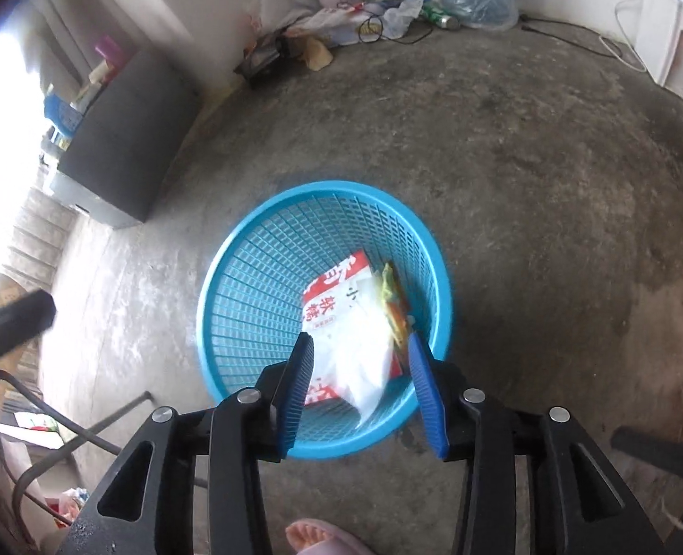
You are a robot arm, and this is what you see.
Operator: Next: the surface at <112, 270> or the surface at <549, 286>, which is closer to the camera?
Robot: The surface at <549, 286> is the nearer one.
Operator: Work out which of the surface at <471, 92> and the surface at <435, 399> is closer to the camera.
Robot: The surface at <435, 399>, it seems.
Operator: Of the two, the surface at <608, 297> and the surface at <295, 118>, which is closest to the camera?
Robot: the surface at <608, 297>
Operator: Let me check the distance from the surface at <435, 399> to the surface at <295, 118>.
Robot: My estimate is 0.760 m.
